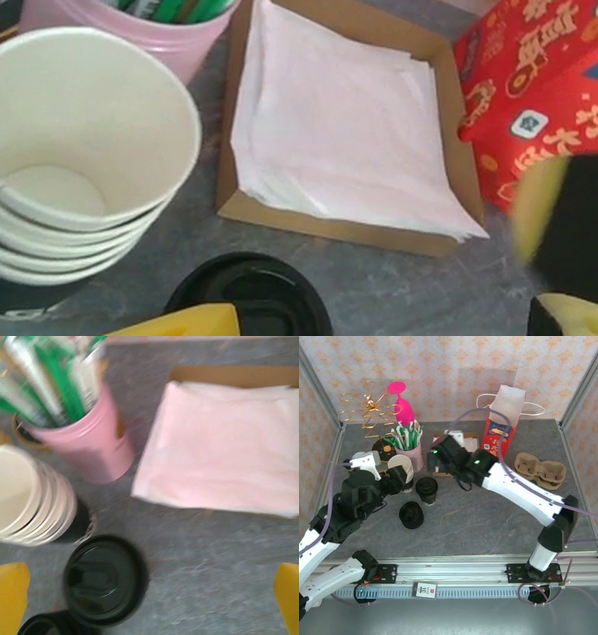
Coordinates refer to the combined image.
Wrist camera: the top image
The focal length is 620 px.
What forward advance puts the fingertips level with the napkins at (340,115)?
40 centimetres
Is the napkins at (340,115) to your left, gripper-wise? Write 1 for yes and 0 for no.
1
